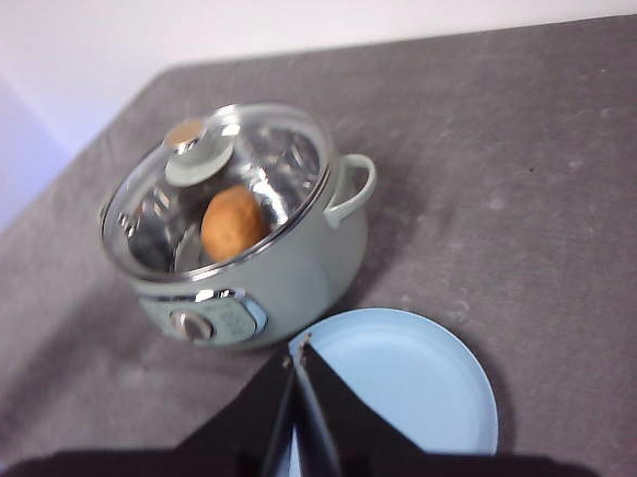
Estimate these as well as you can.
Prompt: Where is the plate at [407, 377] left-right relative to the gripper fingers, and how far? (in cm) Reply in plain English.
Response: Lining my fingers up with the plate at [407, 377] takes a sideways move of 9.5cm to the right.

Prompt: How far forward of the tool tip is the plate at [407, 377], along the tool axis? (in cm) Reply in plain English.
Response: The plate at [407, 377] lies ahead of the gripper tips, along the gripper axis, by 23.8cm.

